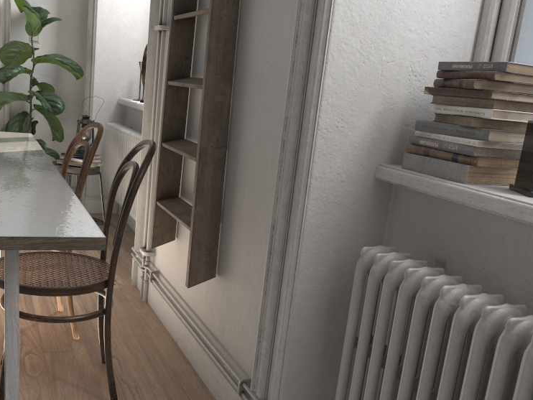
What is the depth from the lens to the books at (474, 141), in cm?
161.9
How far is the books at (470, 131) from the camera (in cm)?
161.6
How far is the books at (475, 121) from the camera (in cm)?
160.3
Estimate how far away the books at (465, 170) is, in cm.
164.4
